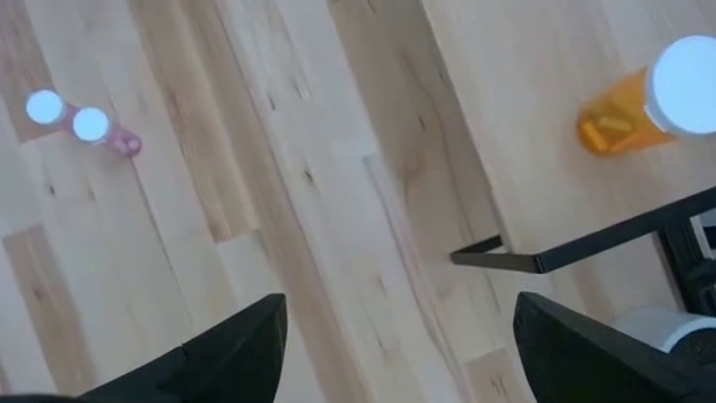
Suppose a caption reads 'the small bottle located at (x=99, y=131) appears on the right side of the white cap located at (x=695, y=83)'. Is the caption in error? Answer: Yes.
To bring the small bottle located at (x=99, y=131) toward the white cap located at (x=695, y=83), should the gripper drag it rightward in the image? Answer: Yes.
